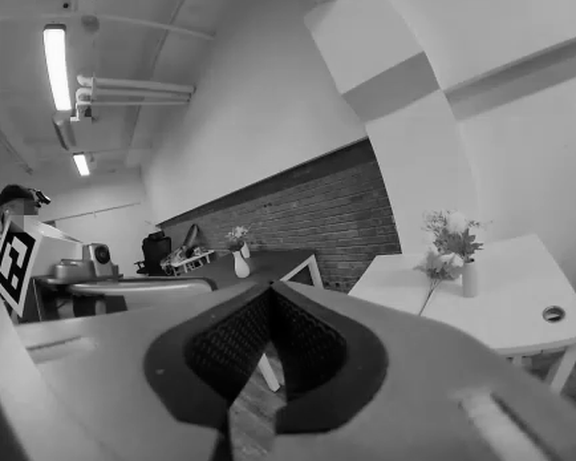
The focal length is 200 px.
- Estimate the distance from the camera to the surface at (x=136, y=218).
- 13.7 ft
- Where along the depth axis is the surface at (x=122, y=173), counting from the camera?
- 12.6 ft
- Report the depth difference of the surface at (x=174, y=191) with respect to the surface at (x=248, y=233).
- 2.4 ft
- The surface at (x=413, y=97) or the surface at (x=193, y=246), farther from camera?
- the surface at (x=193, y=246)
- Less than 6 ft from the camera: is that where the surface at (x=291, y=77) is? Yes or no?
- yes
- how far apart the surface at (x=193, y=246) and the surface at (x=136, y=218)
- 8.8 ft
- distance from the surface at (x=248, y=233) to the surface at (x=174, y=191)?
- 5.6 ft
